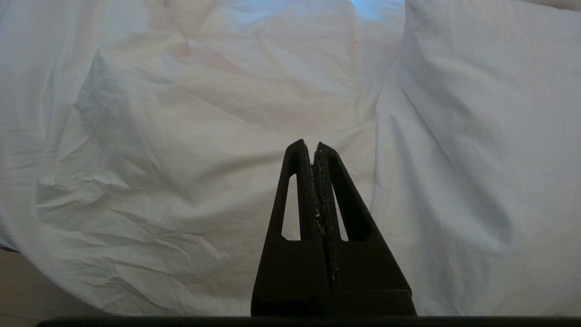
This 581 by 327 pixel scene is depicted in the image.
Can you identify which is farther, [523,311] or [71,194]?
[71,194]

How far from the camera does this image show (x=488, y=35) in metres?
0.288

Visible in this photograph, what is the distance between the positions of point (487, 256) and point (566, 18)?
0.274 m

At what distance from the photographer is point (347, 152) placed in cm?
32.6

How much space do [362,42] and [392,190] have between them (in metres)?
0.302

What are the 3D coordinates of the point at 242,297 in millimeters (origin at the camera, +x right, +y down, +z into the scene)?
(-61, 161, 354)

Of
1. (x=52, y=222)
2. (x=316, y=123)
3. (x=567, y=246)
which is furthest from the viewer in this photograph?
(x=52, y=222)

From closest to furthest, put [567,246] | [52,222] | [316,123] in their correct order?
[567,246], [316,123], [52,222]

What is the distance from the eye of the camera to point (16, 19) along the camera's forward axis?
472 mm

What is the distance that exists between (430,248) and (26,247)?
1.749 ft

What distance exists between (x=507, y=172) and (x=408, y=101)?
13.7 centimetres

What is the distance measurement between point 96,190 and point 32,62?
0.214 m

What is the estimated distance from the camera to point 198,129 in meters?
0.347

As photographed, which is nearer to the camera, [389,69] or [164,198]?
[164,198]

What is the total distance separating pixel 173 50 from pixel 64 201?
0.841 ft

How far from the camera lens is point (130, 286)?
413 millimetres

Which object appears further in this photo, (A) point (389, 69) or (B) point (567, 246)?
(A) point (389, 69)

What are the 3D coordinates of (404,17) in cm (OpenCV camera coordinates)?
(23.3, -30.6, 60.6)

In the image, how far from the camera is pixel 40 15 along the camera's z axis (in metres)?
0.493

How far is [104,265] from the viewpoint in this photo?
39.8cm

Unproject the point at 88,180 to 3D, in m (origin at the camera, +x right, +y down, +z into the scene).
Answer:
(-0.262, 0.021, 0.374)

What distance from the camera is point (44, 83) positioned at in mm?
395

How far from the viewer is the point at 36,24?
1.526 ft
